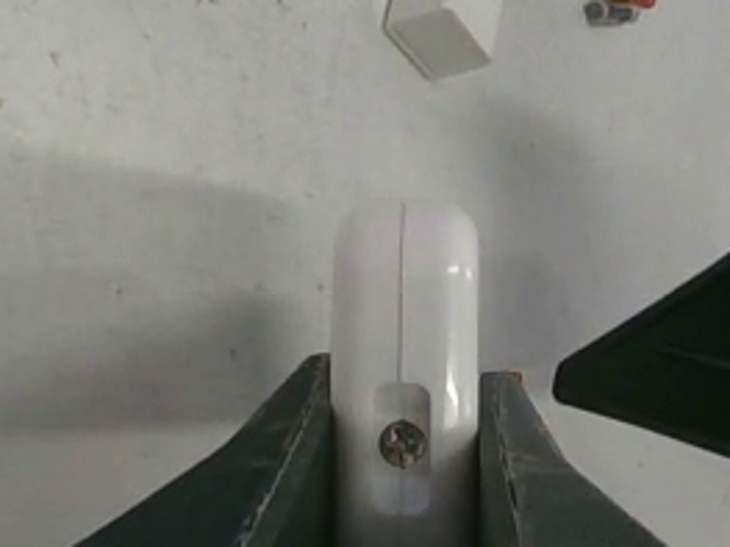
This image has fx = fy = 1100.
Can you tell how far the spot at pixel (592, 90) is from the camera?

about 469 mm

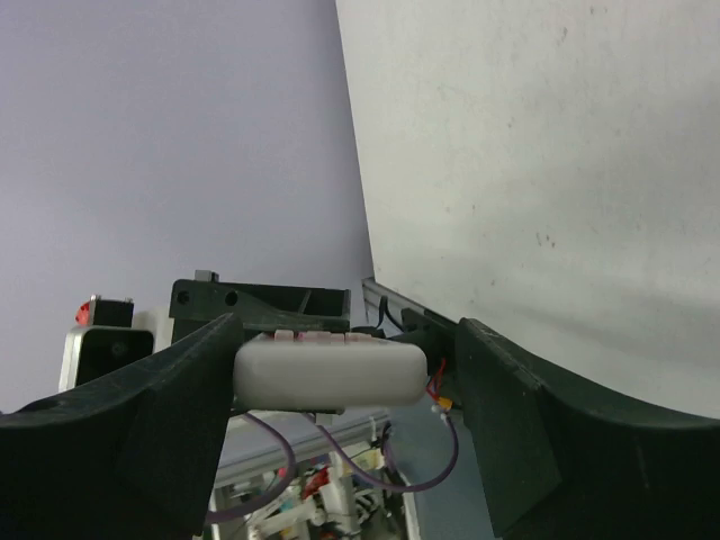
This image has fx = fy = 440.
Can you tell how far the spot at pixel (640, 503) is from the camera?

about 58 mm

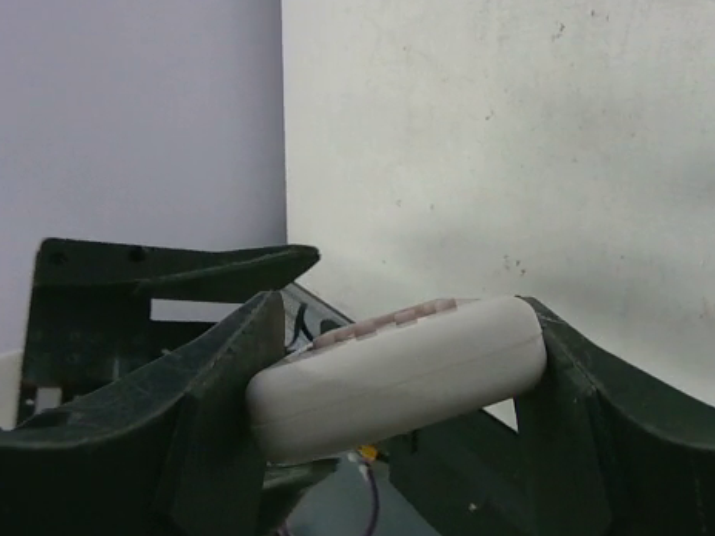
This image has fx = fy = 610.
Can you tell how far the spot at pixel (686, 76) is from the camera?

about 269 mm

